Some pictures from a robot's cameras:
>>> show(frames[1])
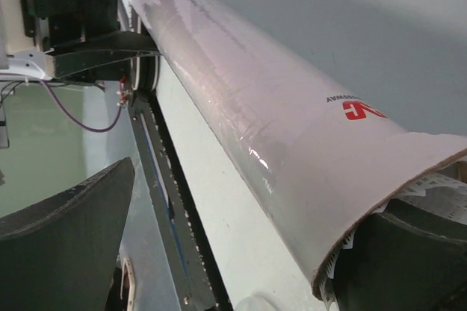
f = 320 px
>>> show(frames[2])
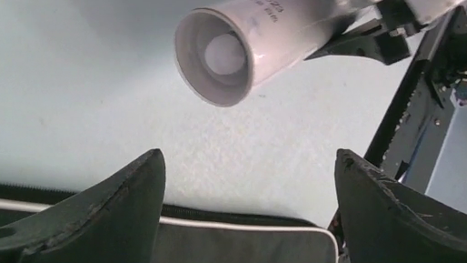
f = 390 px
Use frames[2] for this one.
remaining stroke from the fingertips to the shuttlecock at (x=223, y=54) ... 4 inches
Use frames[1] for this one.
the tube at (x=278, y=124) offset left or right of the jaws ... right 1 inch
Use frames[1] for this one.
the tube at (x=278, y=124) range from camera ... 5 inches
